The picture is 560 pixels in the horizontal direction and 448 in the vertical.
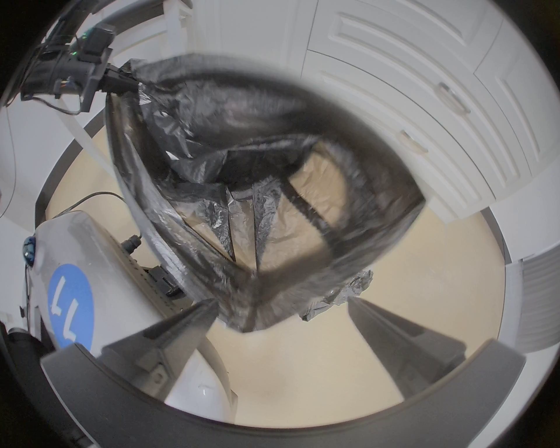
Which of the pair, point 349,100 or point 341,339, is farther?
point 349,100

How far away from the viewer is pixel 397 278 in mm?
356

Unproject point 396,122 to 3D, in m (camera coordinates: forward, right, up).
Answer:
(0.317, 0.336, 0.295)

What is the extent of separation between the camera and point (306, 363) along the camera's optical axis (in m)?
0.27

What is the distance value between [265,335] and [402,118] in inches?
25.86

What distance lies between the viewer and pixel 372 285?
34.2cm

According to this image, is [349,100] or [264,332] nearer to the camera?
[264,332]

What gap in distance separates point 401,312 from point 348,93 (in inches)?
25.60

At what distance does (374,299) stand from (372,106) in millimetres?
532

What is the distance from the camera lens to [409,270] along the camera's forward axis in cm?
36.9

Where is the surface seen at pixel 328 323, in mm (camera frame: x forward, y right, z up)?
(302, 112, -229)

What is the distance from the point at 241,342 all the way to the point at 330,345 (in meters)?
0.20

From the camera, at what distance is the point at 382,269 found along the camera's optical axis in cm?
35.9

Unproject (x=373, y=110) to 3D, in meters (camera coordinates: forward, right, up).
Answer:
(0.333, 0.273, 0.329)

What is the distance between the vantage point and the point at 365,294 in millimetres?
332

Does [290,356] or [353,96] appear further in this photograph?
[353,96]

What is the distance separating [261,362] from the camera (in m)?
0.26

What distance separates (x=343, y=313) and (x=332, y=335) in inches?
2.33

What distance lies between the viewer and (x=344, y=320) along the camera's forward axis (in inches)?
12.13

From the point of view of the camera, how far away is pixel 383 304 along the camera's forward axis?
32.8 cm

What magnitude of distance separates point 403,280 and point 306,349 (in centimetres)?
33.6
